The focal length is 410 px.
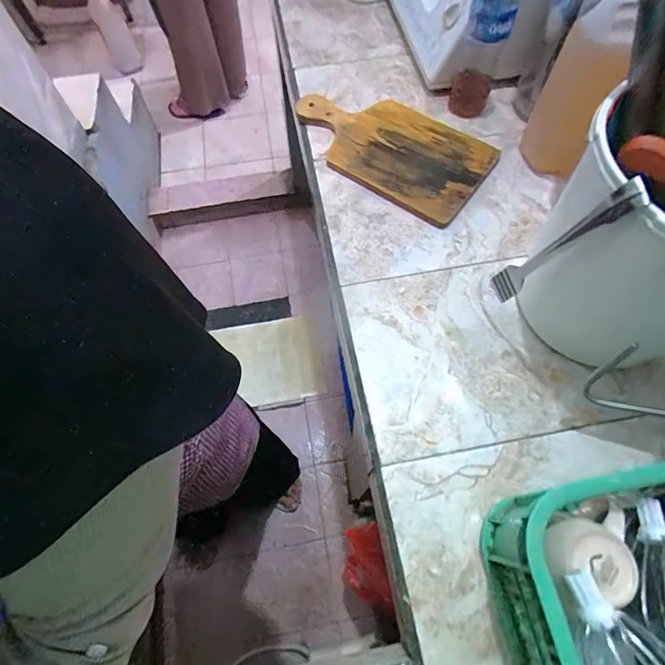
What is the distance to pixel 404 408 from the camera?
501 millimetres

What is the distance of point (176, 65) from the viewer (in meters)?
2.077

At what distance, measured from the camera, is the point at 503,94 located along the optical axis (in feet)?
2.472

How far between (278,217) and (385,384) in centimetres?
127.6

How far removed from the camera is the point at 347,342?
0.544 meters

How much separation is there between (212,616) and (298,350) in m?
0.804

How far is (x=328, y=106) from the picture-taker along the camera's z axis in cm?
74.4

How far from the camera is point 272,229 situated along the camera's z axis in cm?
164.2

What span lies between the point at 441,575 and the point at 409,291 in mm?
345

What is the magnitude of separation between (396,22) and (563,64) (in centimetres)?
47.9

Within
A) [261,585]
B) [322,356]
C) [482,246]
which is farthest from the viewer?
[322,356]

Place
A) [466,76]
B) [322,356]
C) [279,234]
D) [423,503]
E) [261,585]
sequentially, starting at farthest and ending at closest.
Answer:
[279,234] → [322,356] → [261,585] → [466,76] → [423,503]

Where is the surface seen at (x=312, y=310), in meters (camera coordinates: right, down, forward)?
(-0.074, -0.079, 1.475)

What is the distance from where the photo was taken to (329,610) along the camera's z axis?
1087 mm

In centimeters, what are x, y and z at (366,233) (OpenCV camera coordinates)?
(5.1, -15.1, 62.0)

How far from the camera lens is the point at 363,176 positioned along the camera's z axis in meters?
0.663

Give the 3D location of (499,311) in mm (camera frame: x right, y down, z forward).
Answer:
(226, -28, 549)

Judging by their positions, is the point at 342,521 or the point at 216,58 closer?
the point at 342,521

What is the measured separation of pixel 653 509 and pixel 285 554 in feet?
3.270

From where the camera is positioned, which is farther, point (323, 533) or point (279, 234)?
point (279, 234)

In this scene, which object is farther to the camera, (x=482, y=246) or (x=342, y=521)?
(x=342, y=521)

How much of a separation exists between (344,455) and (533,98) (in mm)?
1012

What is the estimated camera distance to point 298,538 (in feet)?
3.792
